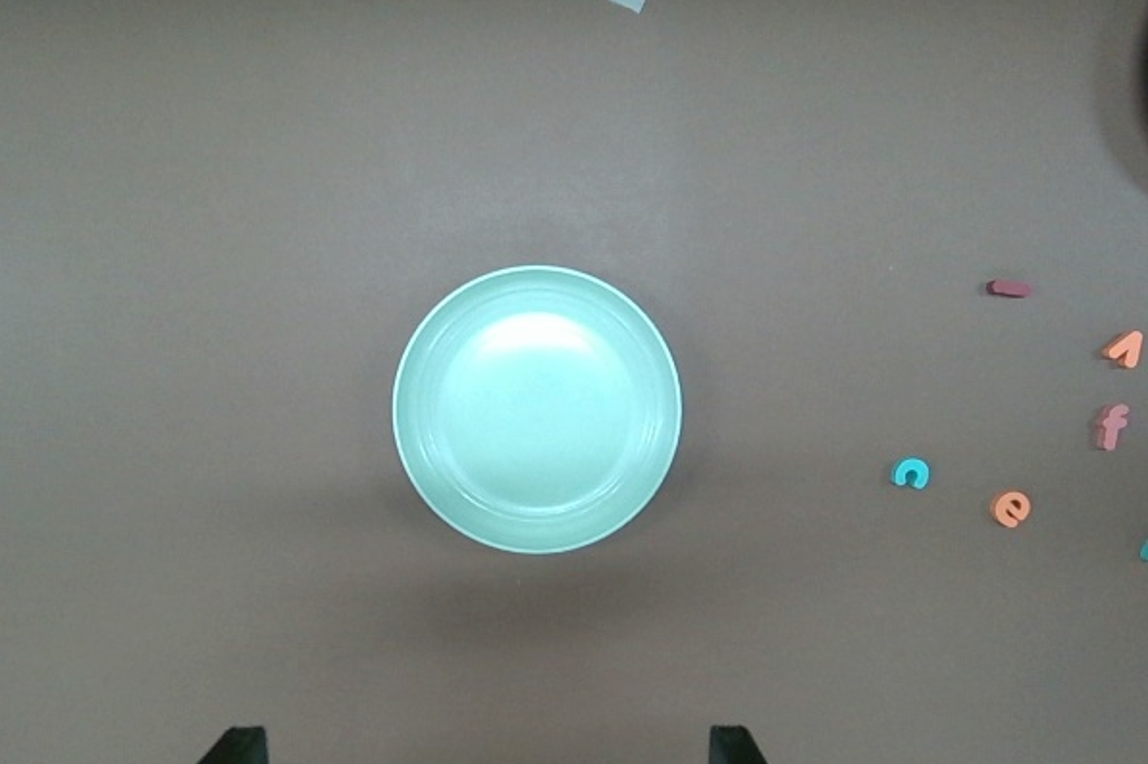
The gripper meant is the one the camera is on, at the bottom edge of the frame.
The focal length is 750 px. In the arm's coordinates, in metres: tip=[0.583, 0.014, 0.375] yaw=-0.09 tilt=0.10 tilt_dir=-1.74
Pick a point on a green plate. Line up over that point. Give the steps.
Green plate: at (536, 410)
Spot straight below the gripper: (526, 449)
Gap right in the image ≈ 0.008 m
Gap up in the image ≈ 0.027 m
Image right, in the arm's axes = (cos(yaw), sin(yaw)) = (cos(-0.09), sin(-0.09)) = (0.996, -0.090)
Image up, in the arm's axes = (-sin(yaw), cos(yaw)) = (0.090, 0.996)
Move = gap right × image right + gap up × image up = 0.008 × (0.996, -0.090) + 0.027 × (0.090, 0.996) = (0.010, 0.026) m
New position = tip + move = (0.583, 0.014) + (0.010, 0.026) = (0.593, 0.040) m
Distance to move = √(0.010² + 0.026²) = 0.028 m
Lined up before the move (within 0.02 m)? 0.028 ≥ 0.02, so no
